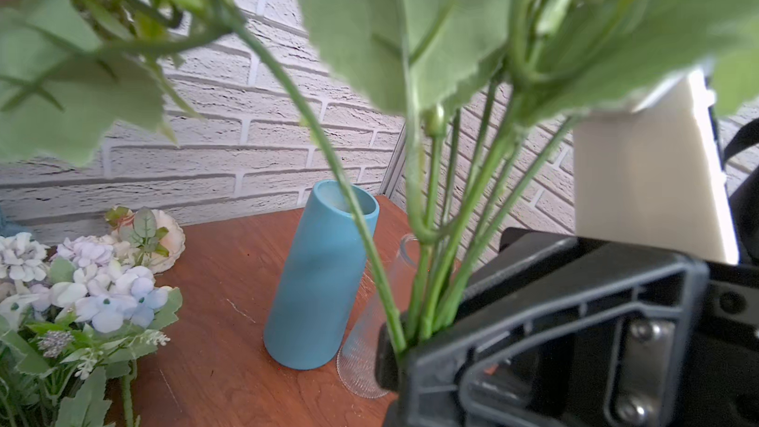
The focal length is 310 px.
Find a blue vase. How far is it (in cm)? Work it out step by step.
Position in the image: (314, 301)
Edges: (284, 265), (358, 288)
Size in the image = √((358 - 284)² + (288 - 265)²) = 77 px
Actual size ≈ 8.4 cm
Depth = focal length × actual size / size in the image = 310 × 8.4 / 77 = 33.8 cm
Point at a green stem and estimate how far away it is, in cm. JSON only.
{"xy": [397, 344], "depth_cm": 7.8}
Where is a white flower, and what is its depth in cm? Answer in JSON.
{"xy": [85, 251], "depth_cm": 27.9}
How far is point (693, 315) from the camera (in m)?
0.09
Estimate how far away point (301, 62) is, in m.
0.53
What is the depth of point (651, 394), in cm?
8.5
